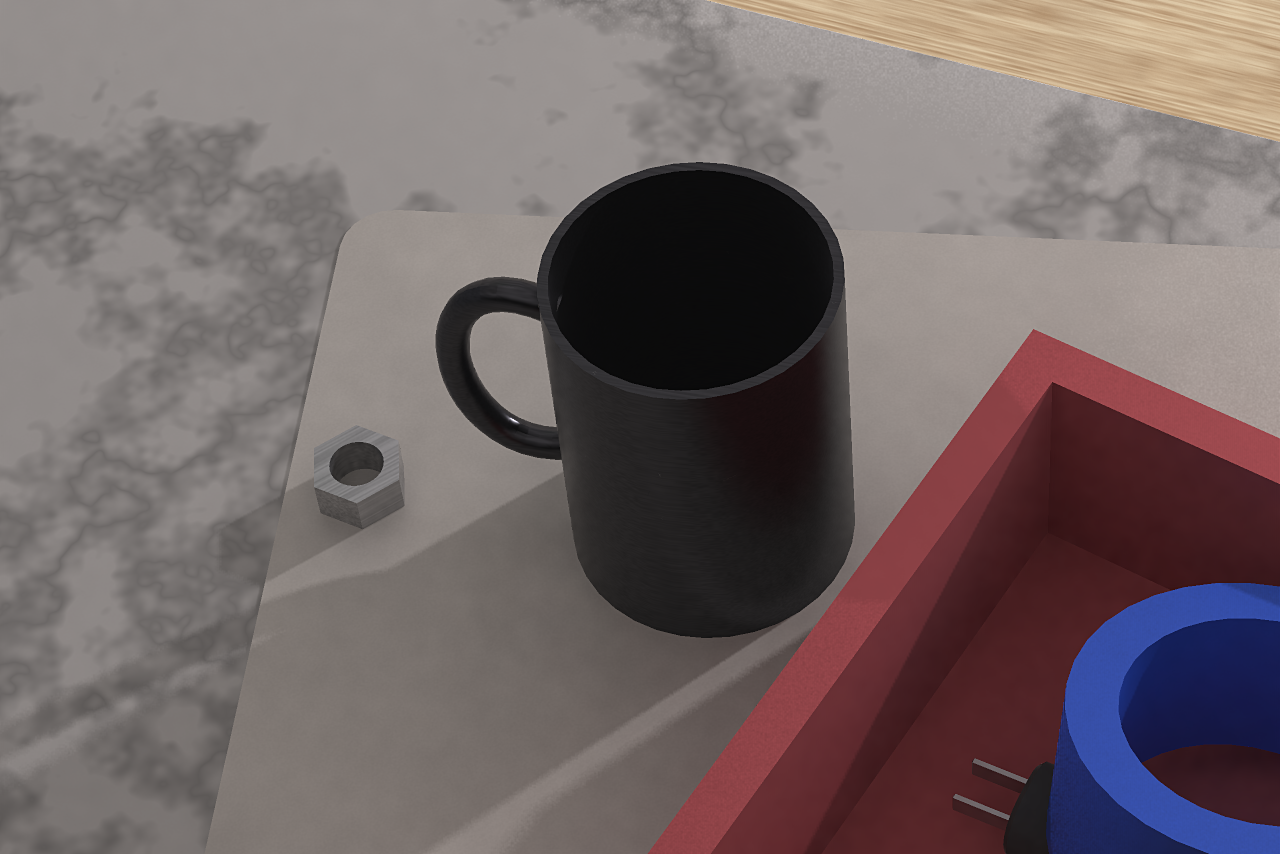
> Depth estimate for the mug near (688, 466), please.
971 mm
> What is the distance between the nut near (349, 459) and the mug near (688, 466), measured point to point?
148 mm
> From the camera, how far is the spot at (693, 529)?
994 mm
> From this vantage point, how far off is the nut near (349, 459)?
1079 mm
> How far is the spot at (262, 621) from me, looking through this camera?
1053 mm
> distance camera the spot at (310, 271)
1135 mm
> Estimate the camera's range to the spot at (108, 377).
1115 mm
